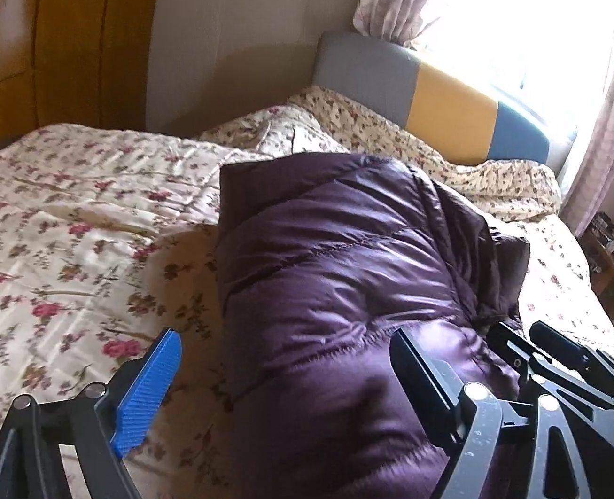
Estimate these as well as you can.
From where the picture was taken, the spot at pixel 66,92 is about 733 millimeters away.
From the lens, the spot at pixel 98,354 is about 164 millimeters away.
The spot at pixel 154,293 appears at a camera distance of 222 millimeters.
